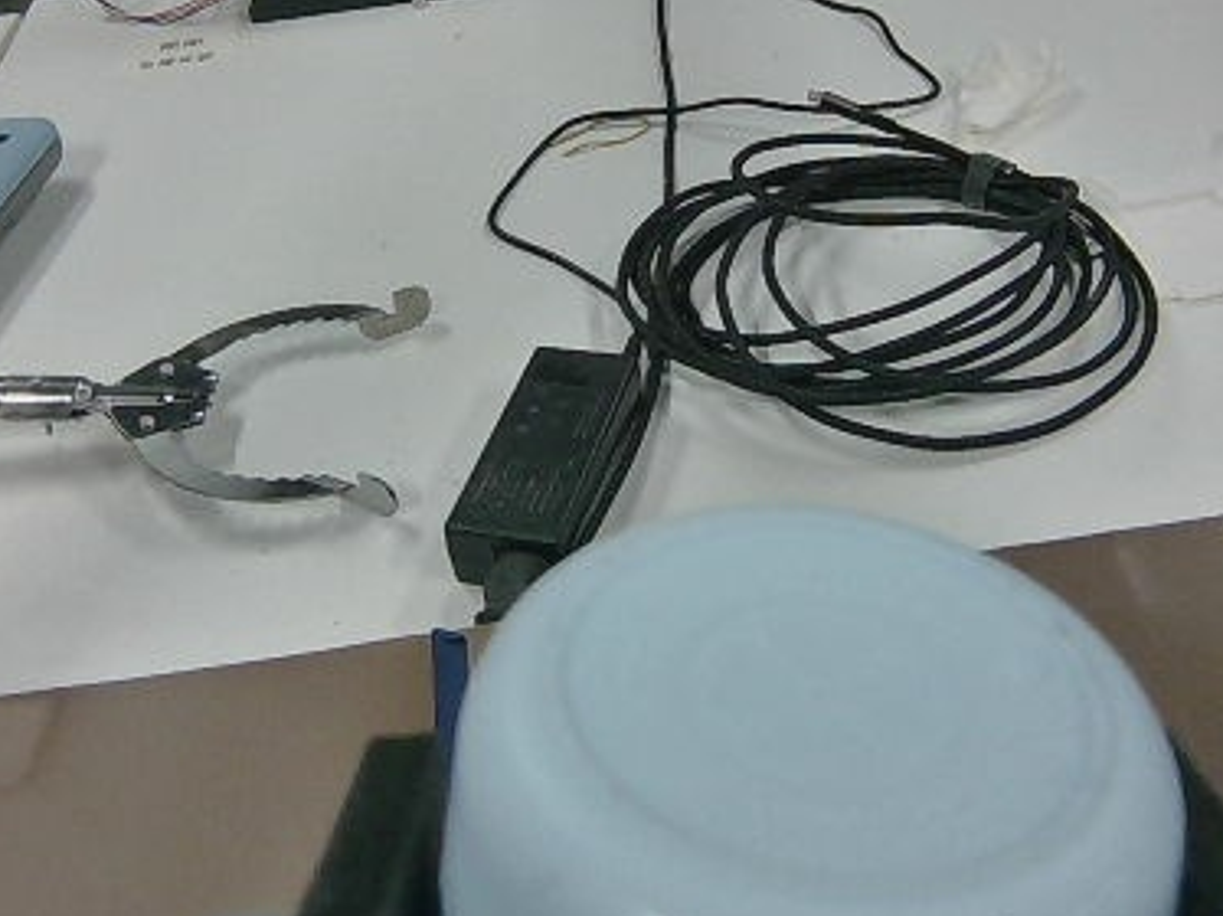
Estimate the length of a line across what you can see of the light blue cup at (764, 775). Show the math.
Physical span ≈ 5.6 cm
Edge pixels: (456, 775), (1175, 775)
Apparent span = 1175 - 456 = 719 px
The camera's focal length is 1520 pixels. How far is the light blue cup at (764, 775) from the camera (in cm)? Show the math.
Distance = focal length * physical span / apparent span = 1520 * 5.6 / 719 = 11.8 cm
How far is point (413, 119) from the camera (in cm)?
84.6
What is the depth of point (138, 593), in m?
0.57
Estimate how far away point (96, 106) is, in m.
0.90
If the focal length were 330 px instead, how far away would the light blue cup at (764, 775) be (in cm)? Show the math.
Distance = focal length * physical span / apparent span = 330 * 5.6 / 719 = 2.6 cm
